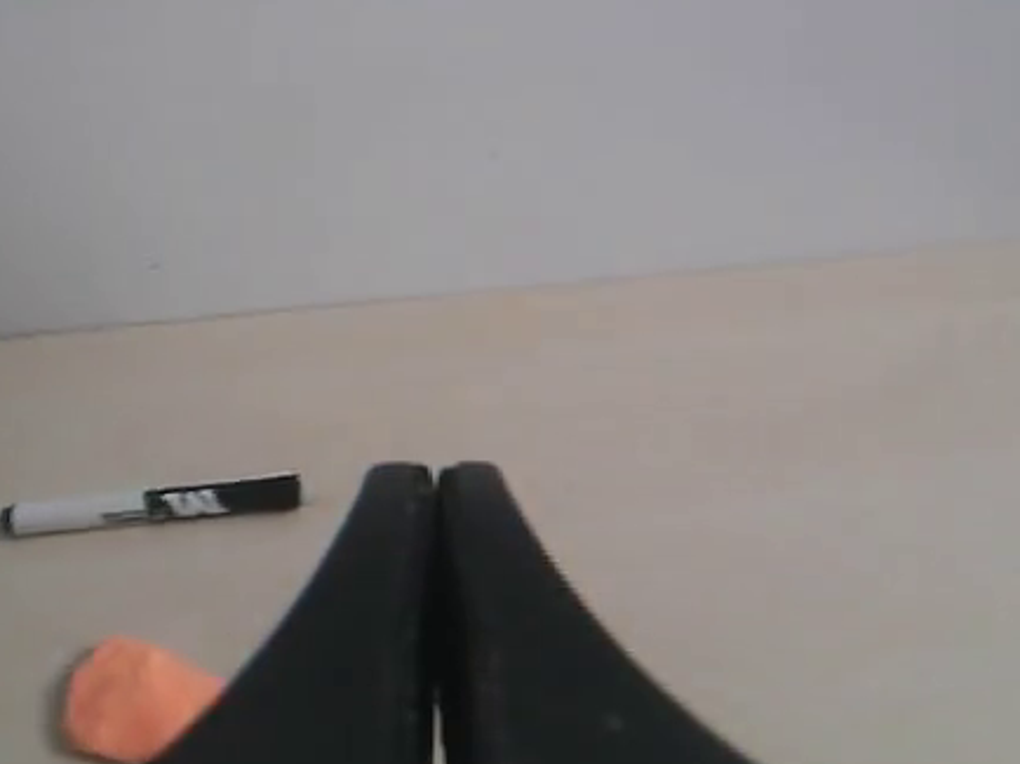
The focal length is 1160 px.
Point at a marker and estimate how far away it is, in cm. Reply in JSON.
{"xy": [257, 494], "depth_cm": 57.0}
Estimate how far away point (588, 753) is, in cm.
6.8
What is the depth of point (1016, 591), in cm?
51.0
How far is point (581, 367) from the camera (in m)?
0.64
